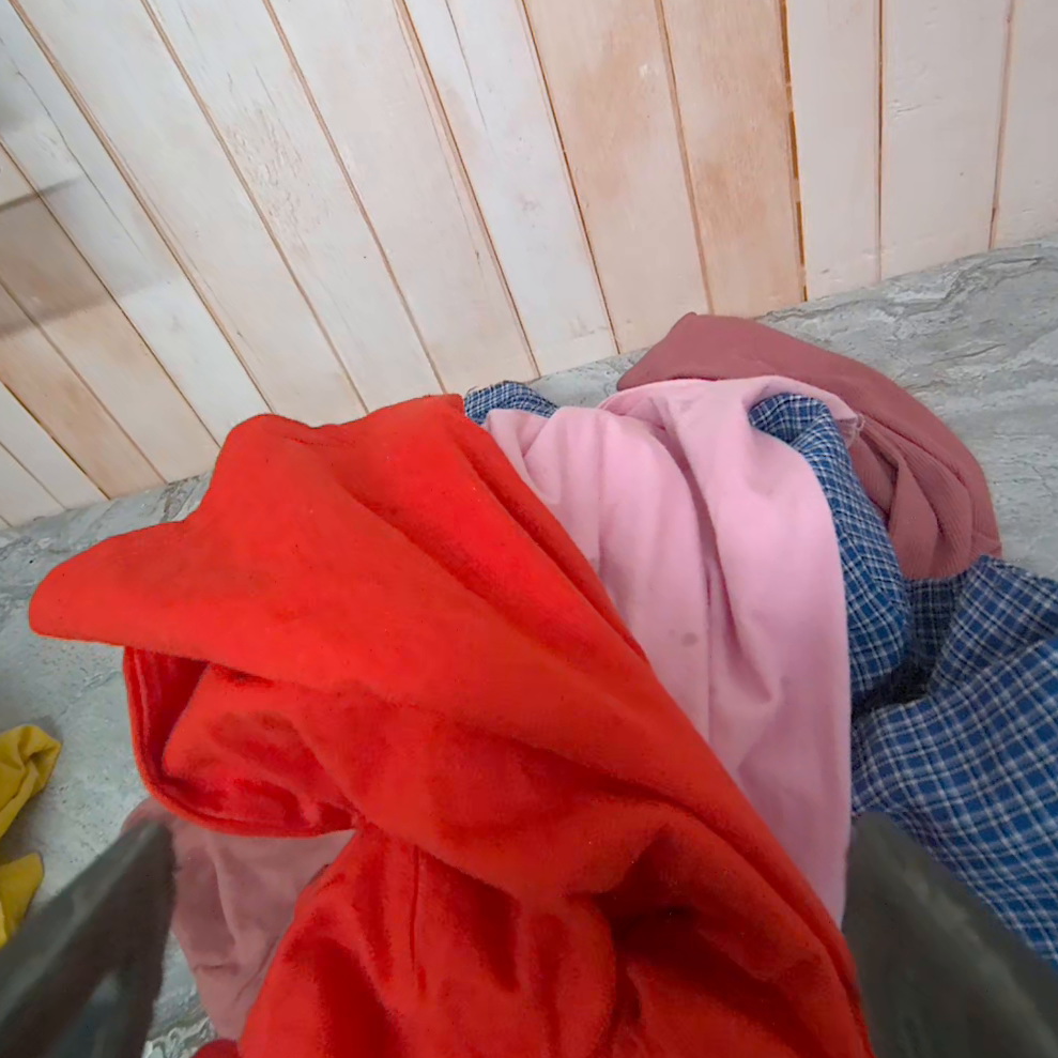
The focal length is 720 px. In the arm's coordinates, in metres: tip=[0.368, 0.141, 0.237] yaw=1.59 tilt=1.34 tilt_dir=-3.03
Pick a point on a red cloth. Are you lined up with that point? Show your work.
Red cloth: pixel (567, 931)
Going straight down, the gripper lands at: (655, 1025)
Error right in the image ≈ -0.017 m
Error up in the image ≈ 0.016 m
Image right, in the arm's axes = (cos(yaw), sin(yaw)) = (cos(1.59), sin(1.59)) = (-0.019, 1.000)
Image up, in the arm's axes = (-sin(yaw), cos(yaw)) = (-1.000, -0.019)
Move = error right × image right + error up × image up = -0.017 × (-0.019, 1.000) + 0.016 × (-1.000, -0.019) = (-0.016, -0.017) m
Goal = tip + move = (0.368, 0.141) + (-0.016, -0.017) = (0.352, 0.124) m
Length of the move = √((-0.016)² + (-0.017)²) = 0.023 m
Lined up (within 0.02 m)? 0.023 ≥ 0.02, so no
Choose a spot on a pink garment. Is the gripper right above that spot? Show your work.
Pink garment: pixel (688, 503)
Going straight down, the gripper lands at: (655, 1025)
Error right in the image ≈ 0.031 m
Error up in the image ≈ 0.157 m
Image right, in the arm's axes = (cos(yaw), sin(yaw)) = (cos(1.59), sin(1.59)) = (-0.019, 1.000)
Image up, in the arm's axes = (-sin(yaw), cos(yaw)) = (-1.000, -0.019)
Move = error right × image right + error up × image up = 0.031 × (-0.019, 1.000) + 0.157 × (-1.000, -0.019) = (-0.158, 0.028) m
Goal = tip + move = (0.368, 0.141) + (-0.158, 0.028) = (0.210, 0.169) m
Length of the move = √((-0.158)² + 0.028²) = 0.160 m
Lined up (within 0.02 m)? 0.160 ≥ 0.02, so no
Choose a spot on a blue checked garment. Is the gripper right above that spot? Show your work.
Blue checked garment: pixel (987, 752)
Going straight down, the gripper lands at: (655, 1025)
Error right in the image ≈ 0.092 m
Error up in the image ≈ 0.057 m
Image right, in the arm's axes = (cos(yaw), sin(yaw)) = (cos(1.59), sin(1.59)) = (-0.019, 1.000)
Image up, in the arm's axes = (-sin(yaw), cos(yaw)) = (-1.000, -0.019)
Move = error right × image right + error up × image up = 0.092 × (-0.019, 1.000) + 0.057 × (-1.000, -0.019) = (-0.059, 0.091) m
Goal = tip + move = (0.368, 0.141) + (-0.059, 0.091) = (0.309, 0.232) m
Length of the move = √((-0.059)² + 0.091²) = 0.108 m
Lined up (within 0.02 m)? 0.108 ≥ 0.02, so no
